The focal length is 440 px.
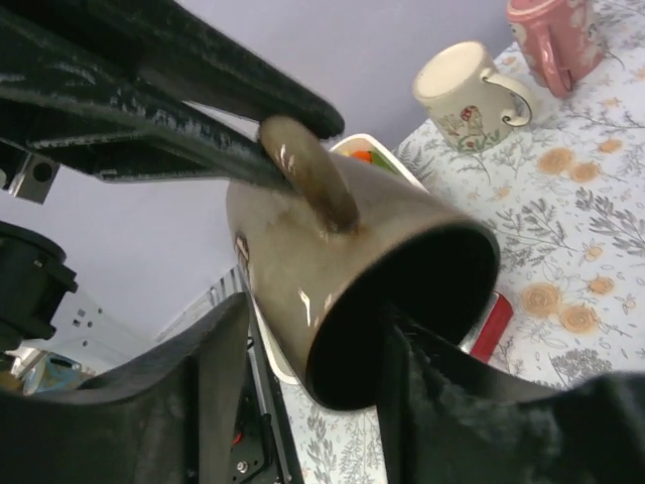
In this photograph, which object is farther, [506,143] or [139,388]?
[506,143]

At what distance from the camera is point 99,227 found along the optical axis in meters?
0.736

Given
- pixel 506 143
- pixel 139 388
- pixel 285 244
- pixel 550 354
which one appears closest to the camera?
pixel 139 388

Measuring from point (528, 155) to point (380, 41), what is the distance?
295 mm

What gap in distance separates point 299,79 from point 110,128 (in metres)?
0.626

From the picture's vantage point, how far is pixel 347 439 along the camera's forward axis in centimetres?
50.4

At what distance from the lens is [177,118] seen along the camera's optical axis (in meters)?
0.089

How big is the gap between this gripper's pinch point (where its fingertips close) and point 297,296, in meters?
0.042

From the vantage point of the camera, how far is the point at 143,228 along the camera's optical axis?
76.4 centimetres

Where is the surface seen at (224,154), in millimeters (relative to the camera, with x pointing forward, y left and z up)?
(94, 21, 19)

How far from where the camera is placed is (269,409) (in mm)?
603

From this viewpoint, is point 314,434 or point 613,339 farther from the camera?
point 314,434

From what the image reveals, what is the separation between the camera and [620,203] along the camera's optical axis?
45.2 cm

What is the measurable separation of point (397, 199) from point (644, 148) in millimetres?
483

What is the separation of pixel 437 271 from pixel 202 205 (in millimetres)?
686

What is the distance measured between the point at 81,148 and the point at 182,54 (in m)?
0.061

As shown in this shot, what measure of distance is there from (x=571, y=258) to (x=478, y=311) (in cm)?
38.6

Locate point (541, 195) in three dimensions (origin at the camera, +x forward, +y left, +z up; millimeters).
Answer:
(515, -255, 55)

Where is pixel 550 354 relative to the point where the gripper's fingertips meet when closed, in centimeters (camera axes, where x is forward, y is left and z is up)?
(26.7, -22.2, -8.7)

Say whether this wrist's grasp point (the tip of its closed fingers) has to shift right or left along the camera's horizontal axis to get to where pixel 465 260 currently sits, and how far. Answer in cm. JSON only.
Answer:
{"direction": "right", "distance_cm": 4.7}

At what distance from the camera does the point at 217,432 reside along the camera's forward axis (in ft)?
0.331

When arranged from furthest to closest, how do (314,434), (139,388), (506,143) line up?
(506,143) > (314,434) > (139,388)

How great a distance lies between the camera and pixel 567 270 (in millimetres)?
448

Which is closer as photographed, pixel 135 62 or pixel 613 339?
pixel 135 62

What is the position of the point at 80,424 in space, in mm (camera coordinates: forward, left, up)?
(46, 26, -20)

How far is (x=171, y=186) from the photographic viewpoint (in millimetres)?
732

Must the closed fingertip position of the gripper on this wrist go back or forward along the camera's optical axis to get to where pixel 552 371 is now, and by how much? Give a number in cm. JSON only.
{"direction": "forward", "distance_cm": 25.8}
